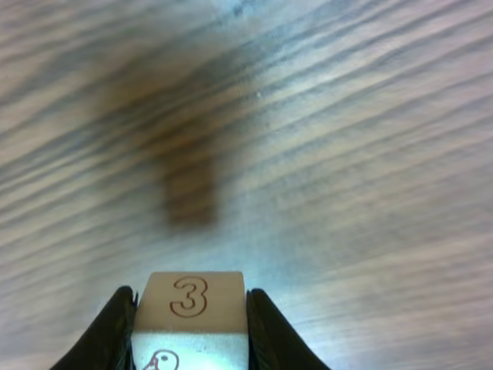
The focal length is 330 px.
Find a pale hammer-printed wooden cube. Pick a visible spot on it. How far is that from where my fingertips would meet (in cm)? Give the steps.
Where the fingertips would meet: pixel (201, 306), depth ≈ 9.5 cm
Pale hammer-printed wooden cube: pixel (190, 335), depth ≈ 7.7 cm
Ahead = object depth - fingertip depth = 7.7 - 9.5 = -1.8 cm
Right of the fingertips ≈ -0.3 cm
Down from the fingertips ≈ 0.0 cm
Straight-line distance = √(ahead² + right² + down²) = √((-1.8)² + (-0.3)² + 0.0²) = 1.8 cm
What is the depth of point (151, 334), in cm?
7.7
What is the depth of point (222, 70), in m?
0.118
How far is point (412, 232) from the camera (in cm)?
14.1
